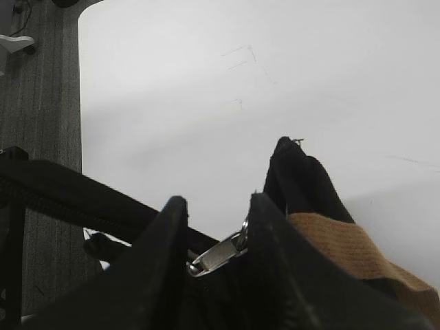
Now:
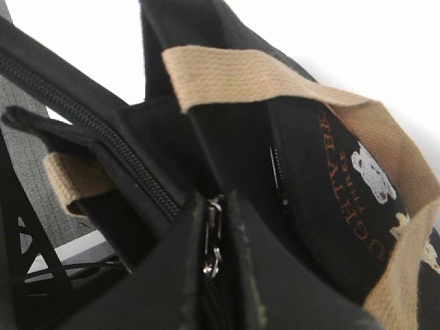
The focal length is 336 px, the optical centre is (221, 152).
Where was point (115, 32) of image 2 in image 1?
[173, 130]
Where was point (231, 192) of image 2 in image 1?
moved
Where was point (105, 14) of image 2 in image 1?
[169, 111]
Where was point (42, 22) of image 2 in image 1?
[104, 98]
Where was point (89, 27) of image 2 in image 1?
[149, 117]
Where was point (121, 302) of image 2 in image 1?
on the gripper
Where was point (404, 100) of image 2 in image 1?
out of view
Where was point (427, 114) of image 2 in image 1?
out of view
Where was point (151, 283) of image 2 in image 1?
on the gripper
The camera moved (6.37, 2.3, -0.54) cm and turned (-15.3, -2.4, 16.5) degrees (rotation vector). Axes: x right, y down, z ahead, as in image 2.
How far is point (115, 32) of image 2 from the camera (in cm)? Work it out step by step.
In image 1: (173, 130)
Lens distortion: small
With the camera's turn undone = (173, 130) rotated by (15.3, 2.4, -16.5) degrees = (167, 51)
Parallax in x = 167 - 115 = 52 px
Pixels from centre = 167 - 221 = -54 px
Depth = (focal length * move right - pixels from centre * move ahead) / parallax = (336 * 6.37 - (-54) * (-0.54)) / 52 = (2140.32 - 29.16) / 52 = 2111.16 / 52 = 40.6 cm
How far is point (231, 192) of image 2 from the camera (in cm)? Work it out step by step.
In image 1: it moved, so can't triangulate
Depth ~ 11.3 cm
